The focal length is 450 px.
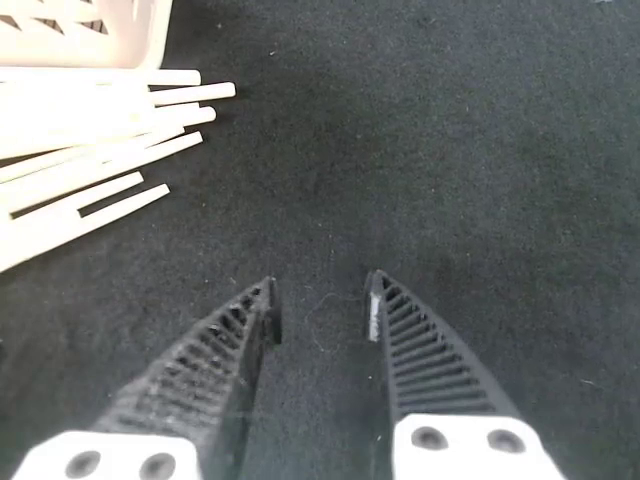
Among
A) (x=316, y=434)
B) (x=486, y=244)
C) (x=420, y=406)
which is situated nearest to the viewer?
(x=420, y=406)

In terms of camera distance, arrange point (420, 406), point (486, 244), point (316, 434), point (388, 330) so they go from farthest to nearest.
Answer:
point (486, 244) → point (316, 434) → point (388, 330) → point (420, 406)

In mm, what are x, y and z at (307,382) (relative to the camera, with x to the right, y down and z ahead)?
(-3, 55, 169)

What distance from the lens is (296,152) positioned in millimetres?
197

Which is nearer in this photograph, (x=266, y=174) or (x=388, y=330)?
(x=388, y=330)

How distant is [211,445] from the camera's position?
8.5cm

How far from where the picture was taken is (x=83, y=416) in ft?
0.530

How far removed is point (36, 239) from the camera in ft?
0.581

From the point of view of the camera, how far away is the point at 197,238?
7.20 inches

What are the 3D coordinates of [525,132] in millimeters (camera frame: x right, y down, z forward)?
(94, -46, 205)

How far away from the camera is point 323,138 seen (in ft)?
0.654

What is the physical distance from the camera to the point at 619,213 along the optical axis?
195mm

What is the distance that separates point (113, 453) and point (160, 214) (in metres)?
0.120

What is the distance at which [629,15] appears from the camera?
227mm

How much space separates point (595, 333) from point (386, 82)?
0.137 metres

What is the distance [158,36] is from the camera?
0.204m

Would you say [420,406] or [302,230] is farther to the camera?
[302,230]

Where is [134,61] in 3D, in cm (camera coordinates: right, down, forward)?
(-7.6, -7.3, 19.3)

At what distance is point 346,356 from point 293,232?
5.3cm

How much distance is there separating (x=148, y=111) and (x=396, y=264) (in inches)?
4.77

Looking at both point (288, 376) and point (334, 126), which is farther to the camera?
point (334, 126)

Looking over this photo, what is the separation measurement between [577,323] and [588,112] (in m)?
0.098

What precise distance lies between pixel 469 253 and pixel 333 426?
87 mm
